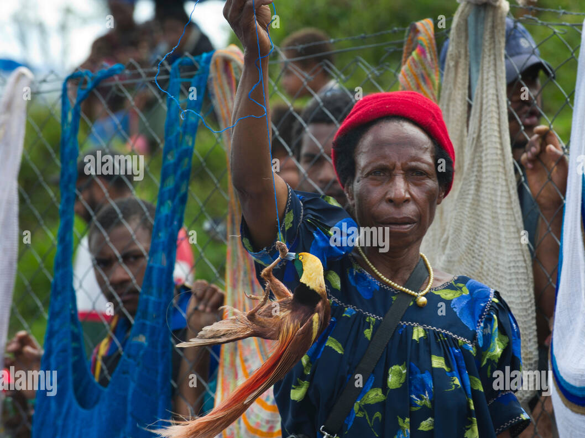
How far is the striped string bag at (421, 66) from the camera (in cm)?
262.3
